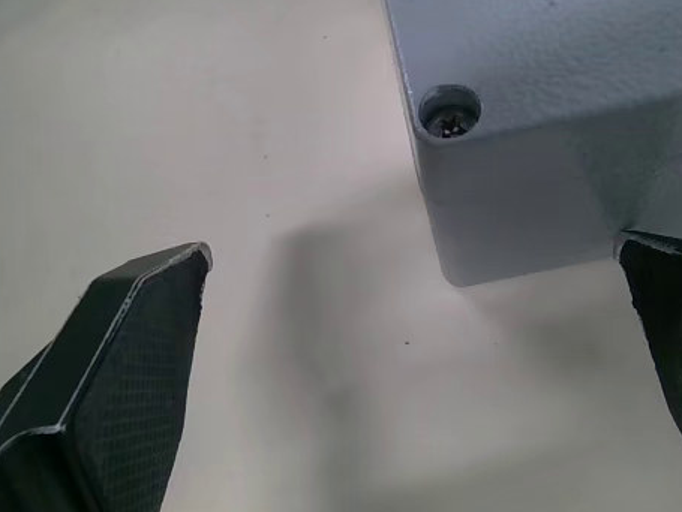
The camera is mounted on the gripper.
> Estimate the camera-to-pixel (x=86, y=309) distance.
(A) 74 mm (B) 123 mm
A
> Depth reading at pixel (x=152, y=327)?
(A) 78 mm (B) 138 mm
A
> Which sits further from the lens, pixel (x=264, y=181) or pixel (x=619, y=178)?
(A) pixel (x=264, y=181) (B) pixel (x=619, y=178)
A
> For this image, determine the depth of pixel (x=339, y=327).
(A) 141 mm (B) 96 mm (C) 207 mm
A
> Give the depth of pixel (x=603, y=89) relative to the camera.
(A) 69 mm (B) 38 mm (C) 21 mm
A
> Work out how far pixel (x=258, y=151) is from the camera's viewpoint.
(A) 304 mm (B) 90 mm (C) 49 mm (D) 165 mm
D
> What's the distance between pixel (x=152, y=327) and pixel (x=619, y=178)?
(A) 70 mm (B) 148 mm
A
